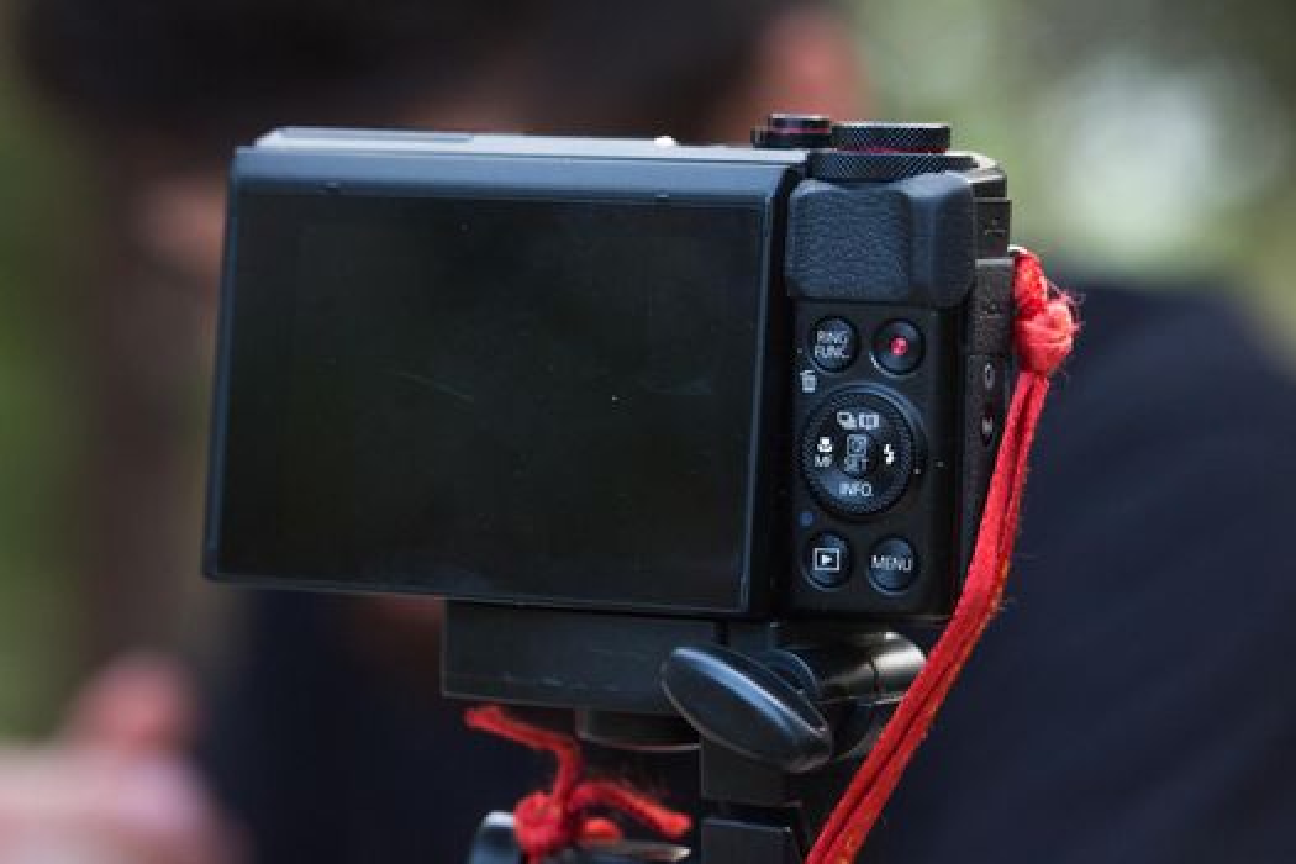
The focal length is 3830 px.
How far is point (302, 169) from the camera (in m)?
0.523
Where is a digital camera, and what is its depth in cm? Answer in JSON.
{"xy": [613, 381], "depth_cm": 50.3}
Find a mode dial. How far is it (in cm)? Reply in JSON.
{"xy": [884, 154], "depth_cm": 49.5}
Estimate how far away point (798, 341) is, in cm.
49.9
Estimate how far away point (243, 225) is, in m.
0.522
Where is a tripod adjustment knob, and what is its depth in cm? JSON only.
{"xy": [746, 707], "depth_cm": 48.6}
